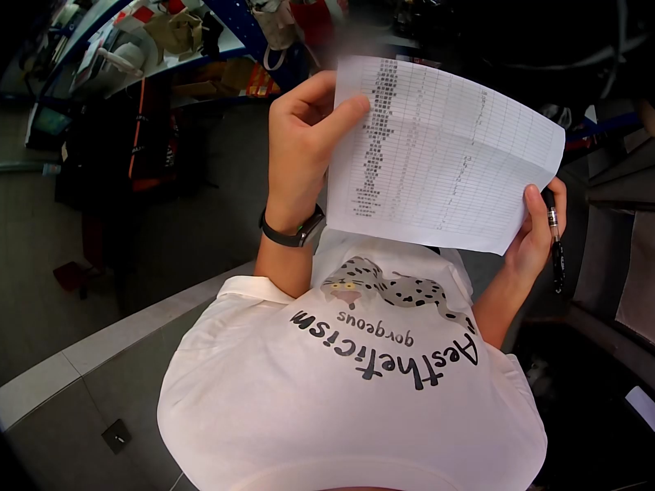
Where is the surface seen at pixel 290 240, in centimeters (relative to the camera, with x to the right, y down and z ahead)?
(-3.6, -0.5, 23.9)

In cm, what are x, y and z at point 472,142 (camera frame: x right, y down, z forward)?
(11.2, -8.2, 16.2)

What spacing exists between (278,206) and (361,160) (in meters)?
0.078

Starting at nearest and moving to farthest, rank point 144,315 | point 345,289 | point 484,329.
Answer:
point 345,289
point 484,329
point 144,315

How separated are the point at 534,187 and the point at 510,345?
1.734 metres

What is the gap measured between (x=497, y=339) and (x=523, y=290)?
0.347 feet

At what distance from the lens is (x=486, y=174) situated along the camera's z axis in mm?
182

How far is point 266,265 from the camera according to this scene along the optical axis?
11.39 inches

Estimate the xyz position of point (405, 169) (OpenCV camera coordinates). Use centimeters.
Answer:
(6.3, -6.3, 19.3)

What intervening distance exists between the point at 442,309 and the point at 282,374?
0.201 m

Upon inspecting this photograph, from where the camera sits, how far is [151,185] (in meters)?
1.180

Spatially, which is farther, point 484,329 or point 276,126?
point 484,329

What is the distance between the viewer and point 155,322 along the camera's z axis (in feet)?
1.923

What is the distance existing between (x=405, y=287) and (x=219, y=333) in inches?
9.14

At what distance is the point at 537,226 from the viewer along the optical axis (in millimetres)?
178

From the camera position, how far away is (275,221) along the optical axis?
22.4 cm

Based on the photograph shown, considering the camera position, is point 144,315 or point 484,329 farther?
point 144,315

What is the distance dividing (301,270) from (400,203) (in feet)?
0.469

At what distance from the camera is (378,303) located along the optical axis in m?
0.264

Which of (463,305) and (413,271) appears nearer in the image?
(463,305)

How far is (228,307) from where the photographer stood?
25.1 centimetres

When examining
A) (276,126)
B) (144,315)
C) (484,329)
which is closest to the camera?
(276,126)

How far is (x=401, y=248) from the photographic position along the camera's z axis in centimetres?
38.9
